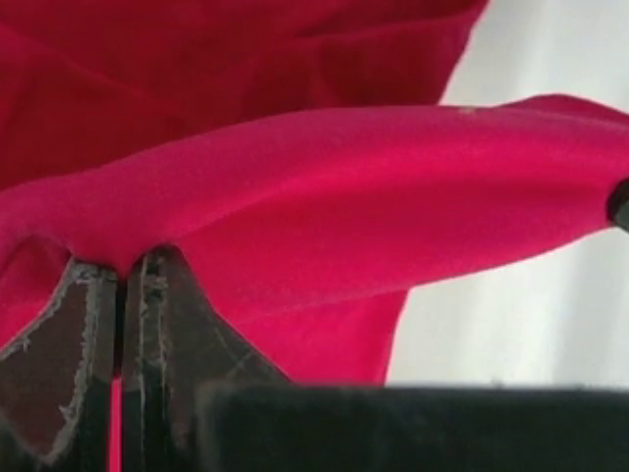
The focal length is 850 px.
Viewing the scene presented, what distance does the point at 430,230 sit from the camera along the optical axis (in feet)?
0.779

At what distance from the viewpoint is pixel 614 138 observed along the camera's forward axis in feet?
0.888

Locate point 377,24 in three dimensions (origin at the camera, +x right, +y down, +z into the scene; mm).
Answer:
(22, -77, 310)

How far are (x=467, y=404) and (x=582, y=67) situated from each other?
1.409 ft

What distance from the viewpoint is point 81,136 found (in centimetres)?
24.1

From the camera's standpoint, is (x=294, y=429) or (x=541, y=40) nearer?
(x=294, y=429)

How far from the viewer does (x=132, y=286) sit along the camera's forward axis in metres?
0.113

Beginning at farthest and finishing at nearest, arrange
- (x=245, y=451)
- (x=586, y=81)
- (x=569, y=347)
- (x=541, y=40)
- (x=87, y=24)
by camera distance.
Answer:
(x=569, y=347) > (x=586, y=81) > (x=541, y=40) > (x=87, y=24) > (x=245, y=451)

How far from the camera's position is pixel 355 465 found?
0.111 feet

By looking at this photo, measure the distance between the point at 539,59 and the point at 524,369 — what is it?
202 millimetres

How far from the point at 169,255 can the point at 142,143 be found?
5.28 inches

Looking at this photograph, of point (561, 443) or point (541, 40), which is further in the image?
point (541, 40)

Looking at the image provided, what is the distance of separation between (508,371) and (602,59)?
0.182 meters

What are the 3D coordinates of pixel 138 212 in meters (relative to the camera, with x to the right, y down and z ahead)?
(-0.031, -0.004, 0.146)

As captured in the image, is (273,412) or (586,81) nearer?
(273,412)

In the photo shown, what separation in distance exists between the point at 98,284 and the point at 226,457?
8.3 cm

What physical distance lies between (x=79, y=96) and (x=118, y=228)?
110 mm

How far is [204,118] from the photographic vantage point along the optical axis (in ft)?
0.887

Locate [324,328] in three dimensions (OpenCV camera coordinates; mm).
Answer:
(2, 36, 350)

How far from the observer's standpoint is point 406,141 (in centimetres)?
21.3

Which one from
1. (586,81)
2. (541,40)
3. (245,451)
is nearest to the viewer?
(245,451)

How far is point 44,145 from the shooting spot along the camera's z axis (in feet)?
0.769

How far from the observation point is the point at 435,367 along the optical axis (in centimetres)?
46.1
